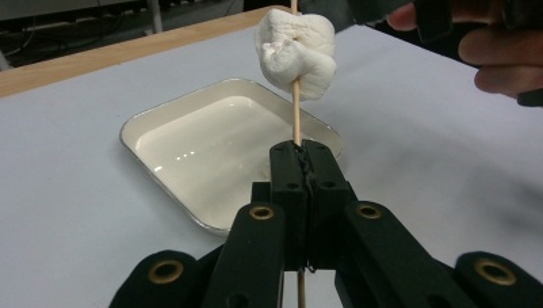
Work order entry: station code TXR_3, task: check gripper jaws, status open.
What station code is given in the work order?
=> TXR_3
From the viewpoint of this shot, is the tray at (x=134, y=126) under 0.1 metres away?
=> No
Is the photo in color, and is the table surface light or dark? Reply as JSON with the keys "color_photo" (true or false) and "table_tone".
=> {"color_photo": true, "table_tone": "light"}
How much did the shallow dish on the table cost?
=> Can't tell from the photo.
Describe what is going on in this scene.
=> A black gripper holds a thin stick upright, with a lumpy white piece of something soft-looking on it. Behind it, a shallow off-white dish sits on a pale table, and part of a hand and some dark equipment show at the upper right.
What distance separates the spot at (x=178, y=67) from the camera?
=> 0.361 metres
